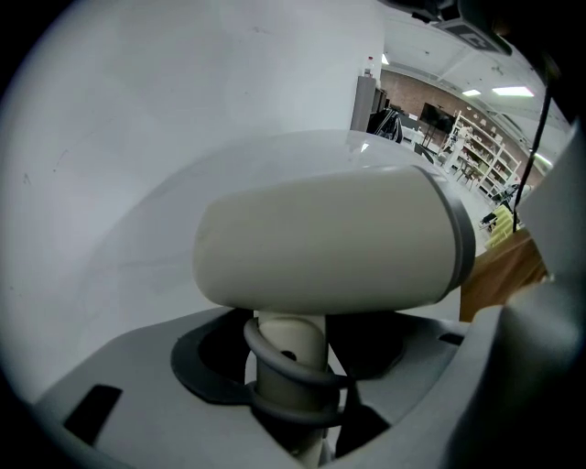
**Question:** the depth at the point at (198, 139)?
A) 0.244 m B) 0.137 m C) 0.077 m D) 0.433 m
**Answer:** A

